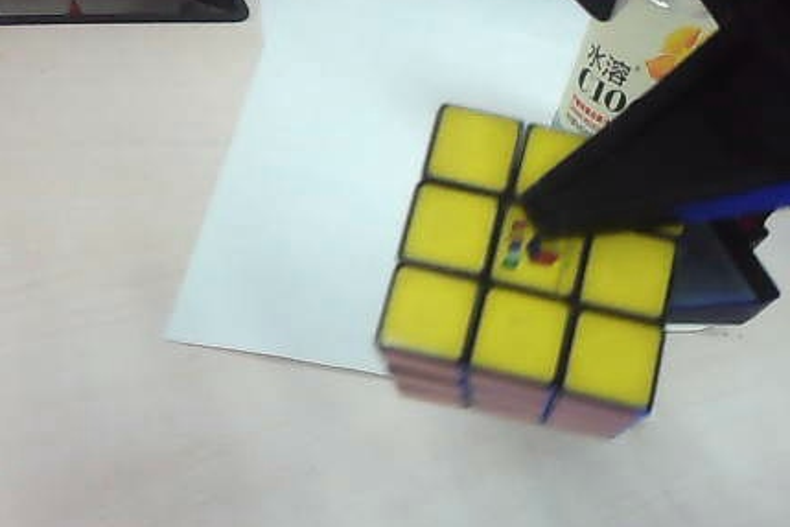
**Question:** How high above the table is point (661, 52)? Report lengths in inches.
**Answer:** 3.5 in

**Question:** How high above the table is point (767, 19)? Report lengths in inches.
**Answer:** 8.2 in

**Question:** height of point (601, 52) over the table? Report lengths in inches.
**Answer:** 2.9 in

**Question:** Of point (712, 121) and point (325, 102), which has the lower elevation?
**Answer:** point (325, 102)

